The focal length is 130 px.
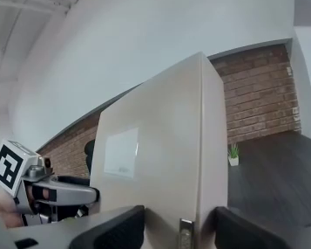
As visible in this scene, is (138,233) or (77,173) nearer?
(138,233)

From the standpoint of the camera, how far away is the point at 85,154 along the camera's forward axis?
1.704 metres

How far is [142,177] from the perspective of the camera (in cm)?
10.8

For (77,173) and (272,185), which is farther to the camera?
(77,173)

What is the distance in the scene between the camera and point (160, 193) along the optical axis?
0.301 feet

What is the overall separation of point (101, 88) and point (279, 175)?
141.6cm

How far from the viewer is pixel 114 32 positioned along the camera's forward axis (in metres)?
1.054

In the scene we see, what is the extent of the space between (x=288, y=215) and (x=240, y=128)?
0.770 metres

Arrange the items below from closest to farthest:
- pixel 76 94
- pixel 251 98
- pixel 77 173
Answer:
pixel 251 98 < pixel 76 94 < pixel 77 173

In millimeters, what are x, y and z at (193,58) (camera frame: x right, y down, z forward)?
(33, -61, 111)

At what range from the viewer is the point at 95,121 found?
1505 millimetres

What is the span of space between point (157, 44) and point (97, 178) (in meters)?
1.012

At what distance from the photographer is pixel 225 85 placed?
2.935 feet

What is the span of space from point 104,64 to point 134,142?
4.068 ft

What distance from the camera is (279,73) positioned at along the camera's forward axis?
69.6cm

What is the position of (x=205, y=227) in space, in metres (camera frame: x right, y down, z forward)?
(0.031, 0.067, 0.065)

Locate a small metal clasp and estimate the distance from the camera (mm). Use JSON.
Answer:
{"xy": [185, 240], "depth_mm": 65}

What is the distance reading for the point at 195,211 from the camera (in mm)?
69
